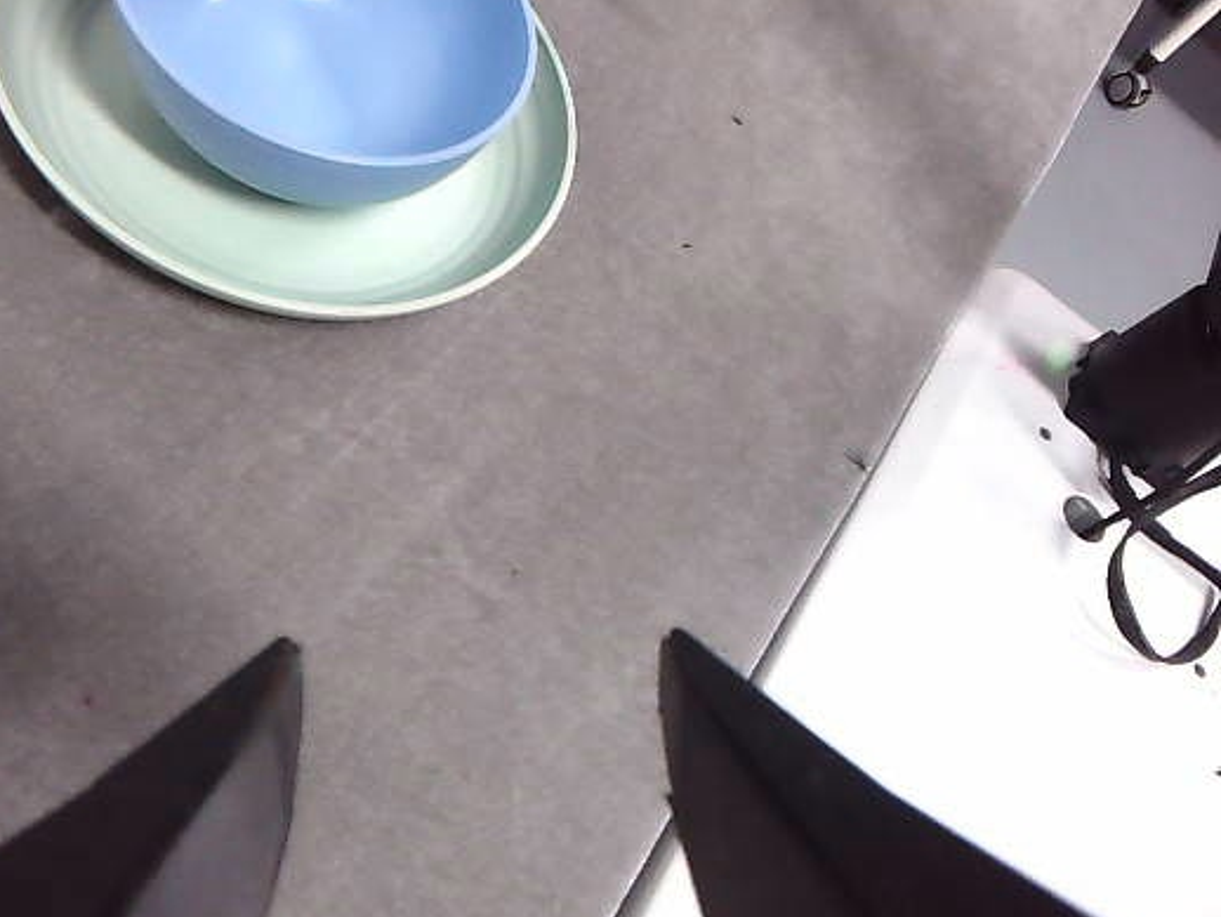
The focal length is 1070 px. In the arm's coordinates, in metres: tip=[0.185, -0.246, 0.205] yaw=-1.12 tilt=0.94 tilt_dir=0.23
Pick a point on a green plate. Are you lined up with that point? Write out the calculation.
Green plate: at (300, 255)
Where the gripper would land if lowered vertically: (273, 892)
Gap right in the picture ≈ -0.014 m (measured parallel to the ground, though from here the point appears right of the landing spot)
Gap up in the picture ≈ 0.192 m
Picture right, in the arm's axes = (cos(yaw), sin(yaw)) = (cos(-1.12), sin(-1.12)) = (0.436, -0.900)
Picture up, in the arm's axes = (-sin(yaw), cos(yaw)) = (0.900, 0.436)
Move = gap right · picture right + gap up · picture up = -0.014 · (0.436, -0.900) + 0.192 · (0.900, 0.436) = (0.167, 0.096) m
New position = tip + move = (0.185, -0.246) + (0.167, 0.096) = (0.352, -0.150) m
Length of the move = √(0.167² + 0.096²) = 0.193 m
Lined up (within 0.02 m)? 0.193 ≥ 0.02, so no
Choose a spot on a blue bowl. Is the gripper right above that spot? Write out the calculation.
Blue bowl: at (314, 10)
Where the gripper would land if lowered vertically: (273, 892)
Gap right in the picture ≈ -0.019 m (measured parallel to the ground, though from here the point appears right of the landing spot)
Gap up in the picture ≈ 0.298 m
Picture right, in the arm's axes = (cos(yaw), sin(yaw)) = (cos(-1.12), sin(-1.12)) = (0.436, -0.900)
Picture up, in the arm's axes = (-sin(yaw), cos(yaw)) = (0.900, 0.436)
Move = gap right · picture right + gap up · picture up = -0.019 · (0.436, -0.900) + 0.298 · (0.900, 0.436) = (0.260, 0.147) m
New position = tip + move = (0.185, -0.246) + (0.260, 0.147) = (0.445, -0.099) m
Length of the move = √(0.260² + 0.147²) = 0.299 m
Lined up (within 0.02 m)? 0.299 ≥ 0.02, so no
